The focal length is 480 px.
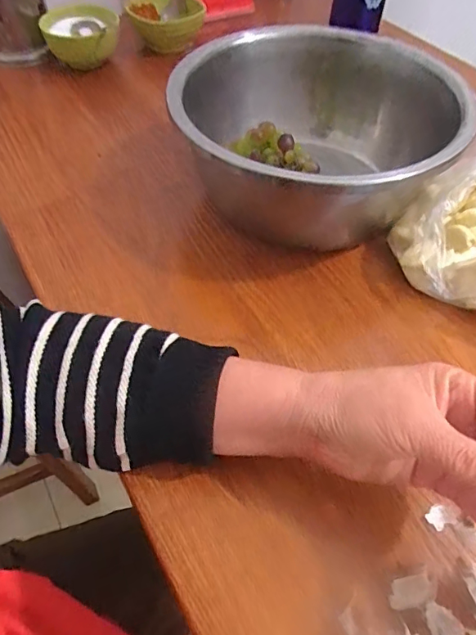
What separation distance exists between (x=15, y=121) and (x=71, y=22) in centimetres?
23.7

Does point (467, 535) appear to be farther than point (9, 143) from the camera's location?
No

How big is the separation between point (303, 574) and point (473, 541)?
0.365ft

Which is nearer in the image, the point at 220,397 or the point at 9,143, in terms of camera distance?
the point at 220,397

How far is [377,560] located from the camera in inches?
11.89

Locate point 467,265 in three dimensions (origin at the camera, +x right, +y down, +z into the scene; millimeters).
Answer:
(191, -43, 408)

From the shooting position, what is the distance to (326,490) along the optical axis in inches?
12.89

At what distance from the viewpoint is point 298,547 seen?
307mm

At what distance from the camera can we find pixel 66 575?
0.511 metres

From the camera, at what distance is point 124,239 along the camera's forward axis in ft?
1.549

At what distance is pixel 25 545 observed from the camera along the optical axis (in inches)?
20.50

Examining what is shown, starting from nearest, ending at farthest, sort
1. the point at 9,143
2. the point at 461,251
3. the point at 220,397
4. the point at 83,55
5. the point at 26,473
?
the point at 220,397 → the point at 461,251 → the point at 9,143 → the point at 83,55 → the point at 26,473

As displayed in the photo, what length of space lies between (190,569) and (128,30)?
2.300 feet

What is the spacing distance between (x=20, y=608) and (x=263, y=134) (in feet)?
1.606

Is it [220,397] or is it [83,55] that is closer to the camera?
[220,397]

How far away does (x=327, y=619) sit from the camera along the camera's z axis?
0.280 m

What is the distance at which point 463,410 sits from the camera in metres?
0.269

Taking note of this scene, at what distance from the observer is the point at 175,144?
571 millimetres

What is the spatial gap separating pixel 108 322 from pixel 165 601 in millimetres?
379

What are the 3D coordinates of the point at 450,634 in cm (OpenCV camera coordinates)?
(12.0, 18.0, 26.8)

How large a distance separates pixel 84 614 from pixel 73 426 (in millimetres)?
253

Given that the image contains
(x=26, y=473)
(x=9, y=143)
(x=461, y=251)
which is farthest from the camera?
(x=26, y=473)

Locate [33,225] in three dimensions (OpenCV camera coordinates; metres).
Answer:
(-0.207, -0.092, 0.480)
